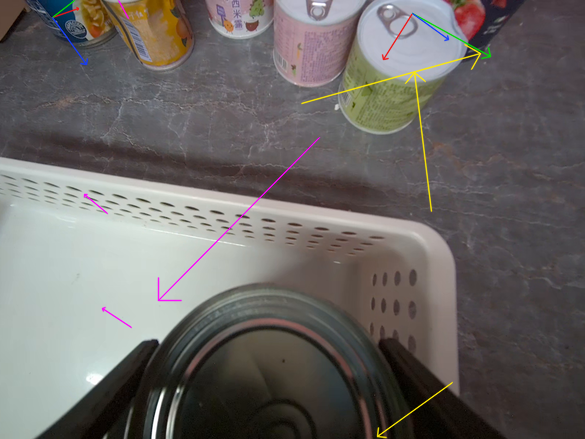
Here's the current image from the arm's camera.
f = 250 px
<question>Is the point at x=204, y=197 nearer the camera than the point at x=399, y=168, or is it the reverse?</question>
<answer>the point at x=204, y=197</answer>
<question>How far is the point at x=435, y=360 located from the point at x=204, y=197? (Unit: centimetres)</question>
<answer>approx. 12.5 centimetres</answer>
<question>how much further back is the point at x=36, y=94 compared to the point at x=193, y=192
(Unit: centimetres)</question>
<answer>approx. 10.0 centimetres</answer>
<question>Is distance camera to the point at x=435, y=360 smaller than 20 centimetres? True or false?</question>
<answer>true</answer>
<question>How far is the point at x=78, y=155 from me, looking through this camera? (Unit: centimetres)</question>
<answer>approx. 21.0 centimetres</answer>
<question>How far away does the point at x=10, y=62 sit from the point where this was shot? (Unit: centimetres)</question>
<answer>approx. 22.9 centimetres</answer>
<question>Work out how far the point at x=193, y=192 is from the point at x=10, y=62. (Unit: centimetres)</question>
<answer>approx. 31.0 centimetres</answer>
